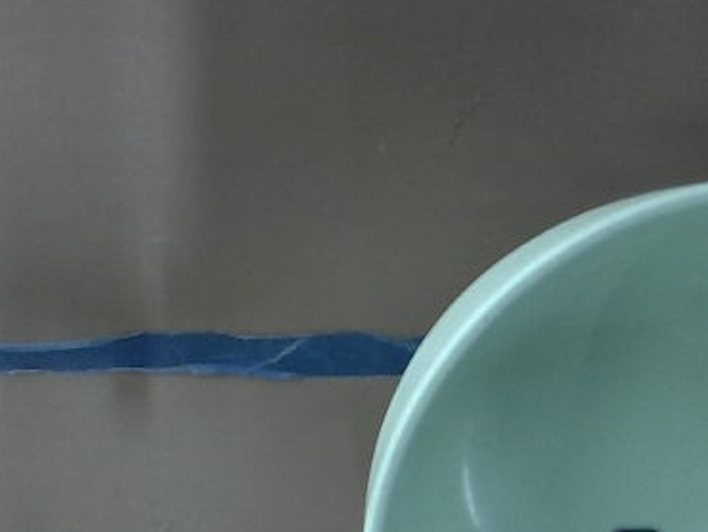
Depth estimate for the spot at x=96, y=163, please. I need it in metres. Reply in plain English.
Somewhere near 0.186 metres.
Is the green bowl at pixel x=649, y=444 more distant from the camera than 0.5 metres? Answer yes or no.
No.
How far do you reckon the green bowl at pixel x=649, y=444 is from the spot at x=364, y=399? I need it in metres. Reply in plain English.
I get 0.066 metres.
